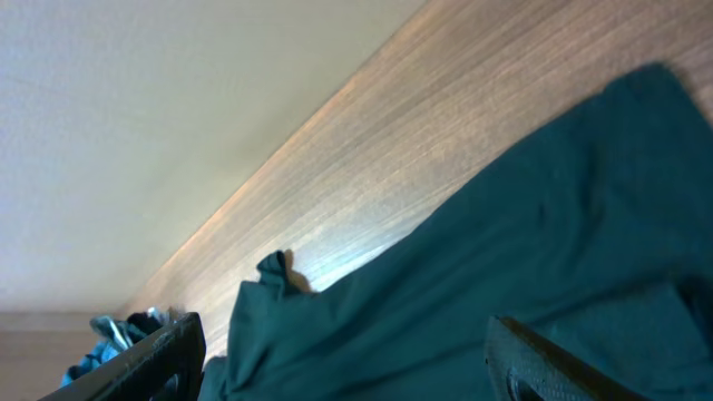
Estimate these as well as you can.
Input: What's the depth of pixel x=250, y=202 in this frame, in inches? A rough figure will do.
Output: Its depth is about 23 in.
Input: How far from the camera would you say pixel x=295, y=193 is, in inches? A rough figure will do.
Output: It's about 20 in away.
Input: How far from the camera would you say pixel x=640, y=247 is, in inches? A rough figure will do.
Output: Pixel x=640, y=247 sits about 9 in away.
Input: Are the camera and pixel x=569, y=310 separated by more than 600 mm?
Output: No
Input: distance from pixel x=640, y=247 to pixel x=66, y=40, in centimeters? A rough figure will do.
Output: Estimated: 51 cm.
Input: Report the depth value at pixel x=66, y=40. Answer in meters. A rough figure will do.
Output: Looks like 0.35 m.
